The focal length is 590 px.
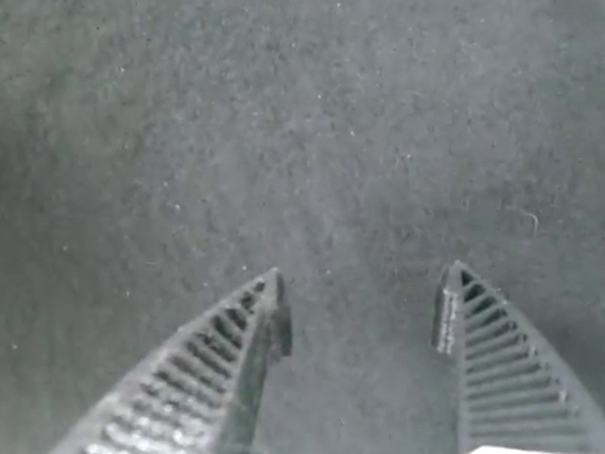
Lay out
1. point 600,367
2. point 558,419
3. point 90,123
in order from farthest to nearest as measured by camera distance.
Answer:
point 90,123 > point 600,367 > point 558,419

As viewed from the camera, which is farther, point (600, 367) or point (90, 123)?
point (90, 123)

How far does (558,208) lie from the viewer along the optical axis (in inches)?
6.06

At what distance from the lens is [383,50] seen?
0.559 feet

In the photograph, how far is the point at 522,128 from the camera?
6.27 inches

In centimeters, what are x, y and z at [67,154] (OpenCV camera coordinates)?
(-6.9, -2.1, 18.2)

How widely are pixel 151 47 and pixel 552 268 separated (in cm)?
13.3

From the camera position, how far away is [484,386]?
9.4cm

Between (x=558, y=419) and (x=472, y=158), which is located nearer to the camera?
(x=558, y=419)

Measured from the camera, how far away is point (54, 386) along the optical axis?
0.560 feet

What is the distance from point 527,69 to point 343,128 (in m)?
0.055

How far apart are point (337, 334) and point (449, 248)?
0.126ft

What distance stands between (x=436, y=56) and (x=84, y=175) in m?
0.109

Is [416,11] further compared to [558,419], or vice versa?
[416,11]

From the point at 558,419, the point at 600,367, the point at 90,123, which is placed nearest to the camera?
the point at 558,419

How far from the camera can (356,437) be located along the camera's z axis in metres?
0.154

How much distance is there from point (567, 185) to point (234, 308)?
97 millimetres

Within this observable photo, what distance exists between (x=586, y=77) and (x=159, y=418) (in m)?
0.140

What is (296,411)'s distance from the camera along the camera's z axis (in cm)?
15.8

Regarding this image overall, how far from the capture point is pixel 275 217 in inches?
6.60

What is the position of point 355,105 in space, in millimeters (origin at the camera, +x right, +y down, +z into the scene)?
(15, -35, 169)

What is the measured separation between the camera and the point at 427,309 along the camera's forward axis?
15.6 centimetres

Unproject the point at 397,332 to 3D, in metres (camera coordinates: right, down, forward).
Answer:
(0.025, 0.028, 0.156)
